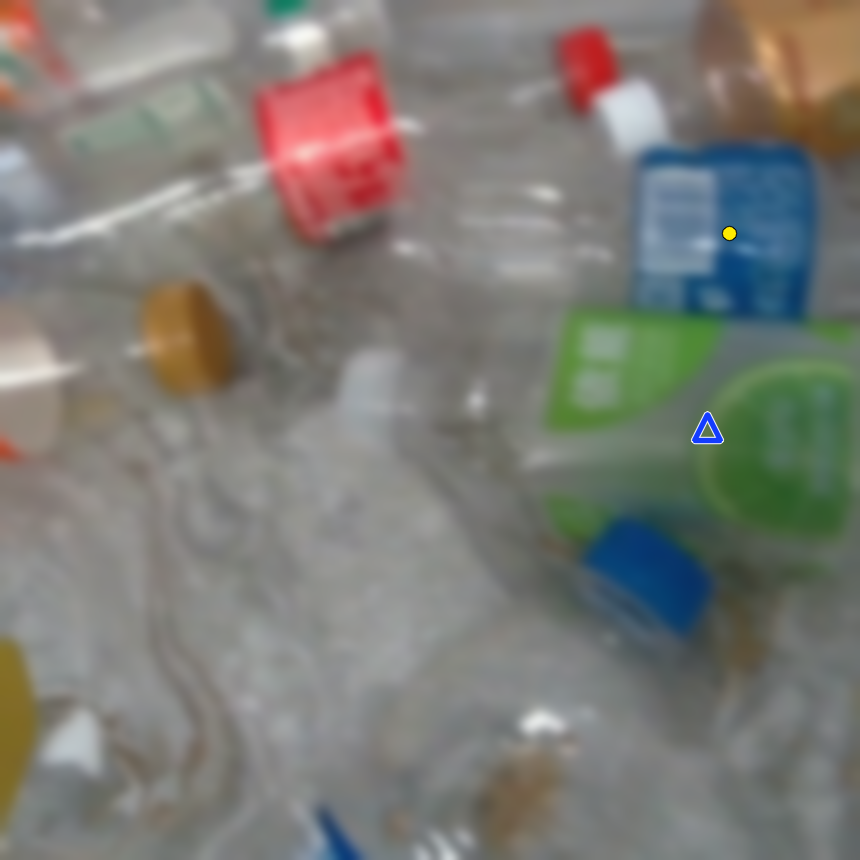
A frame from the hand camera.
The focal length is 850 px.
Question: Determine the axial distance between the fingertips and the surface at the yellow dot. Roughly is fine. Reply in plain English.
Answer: Along where the gripper points, the separation between its tips and the surface at the yellow dot is 145 mm.

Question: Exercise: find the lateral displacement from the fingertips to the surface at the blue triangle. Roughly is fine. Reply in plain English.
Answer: The side-to-side move that centers the gripper on the surface at the blue triangle is 63 mm to the right.

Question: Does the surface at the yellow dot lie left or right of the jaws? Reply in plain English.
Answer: Relative to the end effector, the surface at the yellow dot falls on the right.

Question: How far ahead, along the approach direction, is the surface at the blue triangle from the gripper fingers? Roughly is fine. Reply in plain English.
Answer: Measured along the approach axis, the fingertips are short of the surface at the blue triangle by 103 mm.

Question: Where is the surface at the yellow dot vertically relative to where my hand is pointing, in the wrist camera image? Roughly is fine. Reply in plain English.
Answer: From the hand camera's perspective, the surface at the yellow dot is offset from the gripper centerline by 5 mm up.

